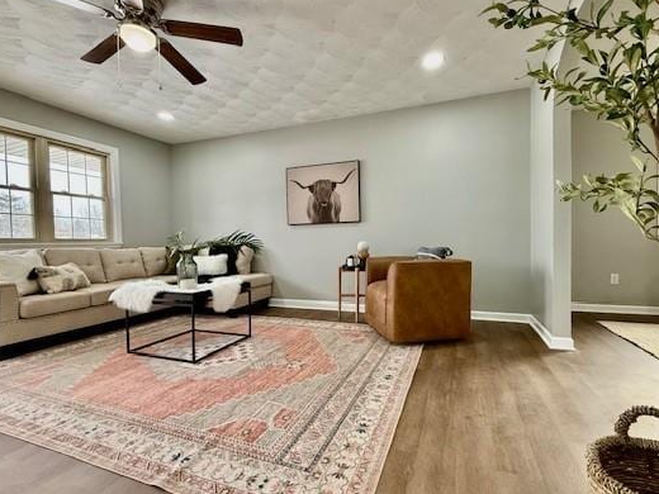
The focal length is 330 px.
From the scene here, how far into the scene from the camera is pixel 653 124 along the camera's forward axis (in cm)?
73

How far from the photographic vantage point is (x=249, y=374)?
2209 mm

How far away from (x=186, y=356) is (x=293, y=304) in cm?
208

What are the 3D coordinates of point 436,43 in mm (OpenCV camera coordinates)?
(869, -1642, 2650)

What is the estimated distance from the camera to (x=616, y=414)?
5.38 ft

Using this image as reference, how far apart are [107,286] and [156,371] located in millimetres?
1639

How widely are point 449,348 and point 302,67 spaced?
2818mm

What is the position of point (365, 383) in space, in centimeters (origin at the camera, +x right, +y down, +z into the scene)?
(23, 87, 206)

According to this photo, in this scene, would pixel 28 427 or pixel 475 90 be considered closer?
pixel 28 427

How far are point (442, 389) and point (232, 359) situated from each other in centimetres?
153

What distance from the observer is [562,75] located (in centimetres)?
260

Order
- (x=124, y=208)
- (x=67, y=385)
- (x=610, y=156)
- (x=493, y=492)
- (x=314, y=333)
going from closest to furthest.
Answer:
(x=493, y=492), (x=67, y=385), (x=314, y=333), (x=610, y=156), (x=124, y=208)

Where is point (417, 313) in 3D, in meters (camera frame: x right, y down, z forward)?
(0.75, 0.57, 2.75)

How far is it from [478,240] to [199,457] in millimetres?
3382

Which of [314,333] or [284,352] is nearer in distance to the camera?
[284,352]

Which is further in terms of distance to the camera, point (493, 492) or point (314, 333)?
point (314, 333)

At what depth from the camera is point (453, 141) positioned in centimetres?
377

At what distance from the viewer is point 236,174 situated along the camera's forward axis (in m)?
4.87

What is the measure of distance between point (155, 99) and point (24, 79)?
3.61 feet

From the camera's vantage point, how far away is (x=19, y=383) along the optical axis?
2.16 metres

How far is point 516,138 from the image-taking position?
11.6ft

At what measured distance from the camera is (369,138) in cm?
412

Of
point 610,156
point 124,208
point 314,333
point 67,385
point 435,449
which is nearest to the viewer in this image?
point 435,449
